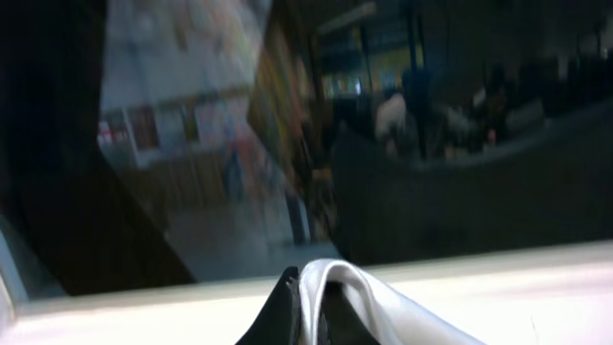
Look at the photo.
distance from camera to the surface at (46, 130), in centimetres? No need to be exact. 40 cm.
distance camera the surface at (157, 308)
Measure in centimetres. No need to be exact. 42 cm.
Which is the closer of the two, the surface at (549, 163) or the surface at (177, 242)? The surface at (549, 163).
